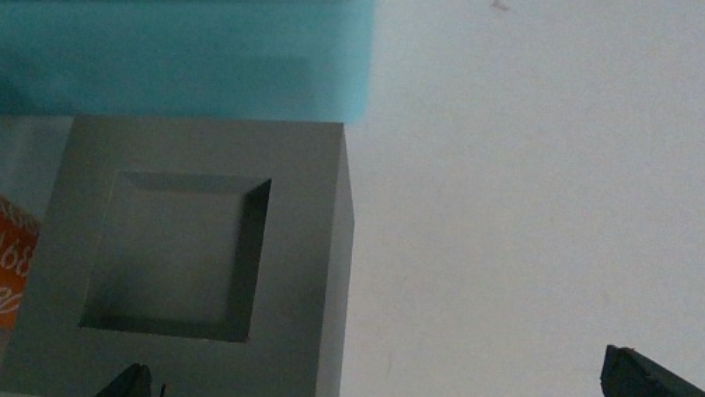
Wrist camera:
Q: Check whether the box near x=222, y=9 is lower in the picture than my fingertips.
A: No
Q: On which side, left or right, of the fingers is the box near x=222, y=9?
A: Left
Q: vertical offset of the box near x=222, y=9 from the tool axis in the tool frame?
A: Up by 44 mm
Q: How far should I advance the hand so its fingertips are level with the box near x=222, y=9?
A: 124 mm
